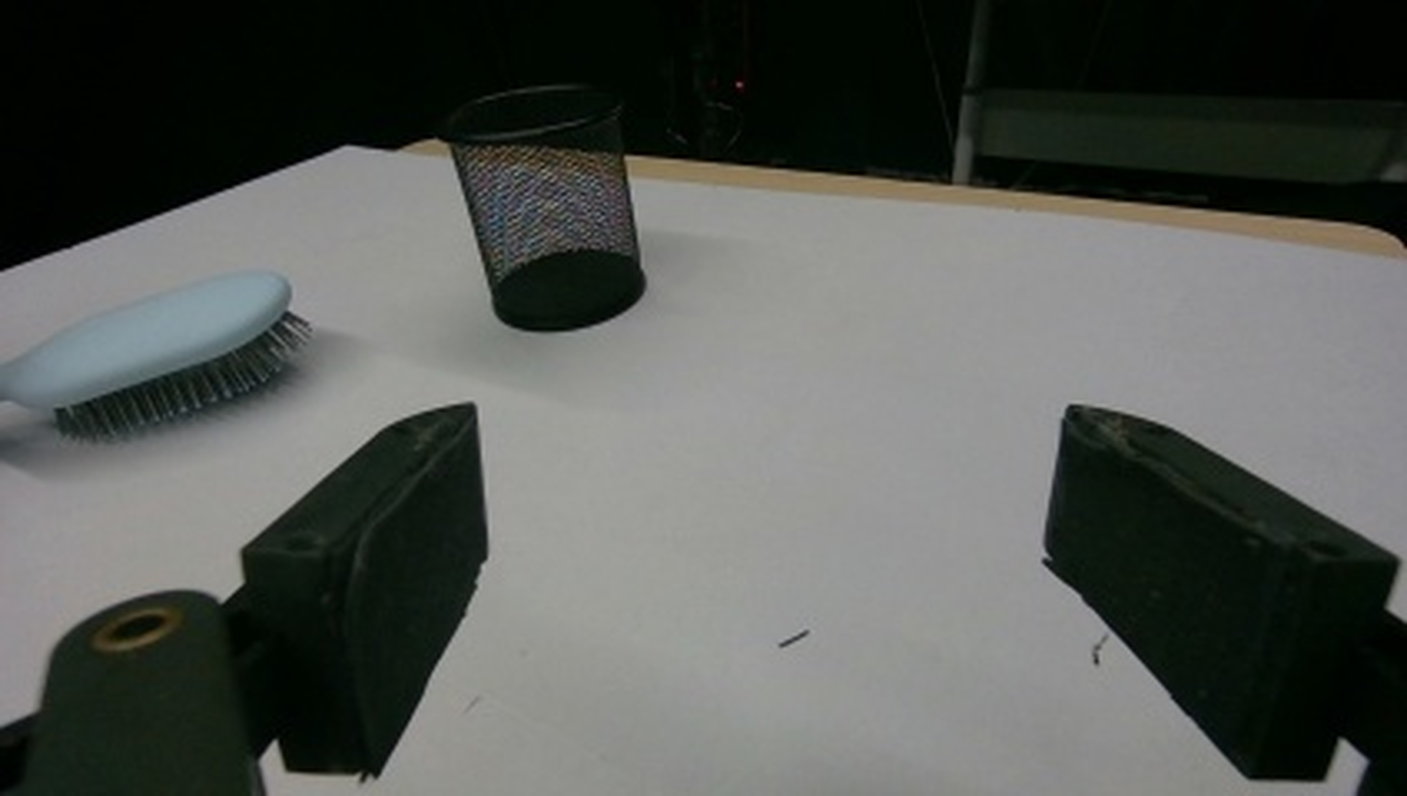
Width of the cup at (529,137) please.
approx. 7 cm
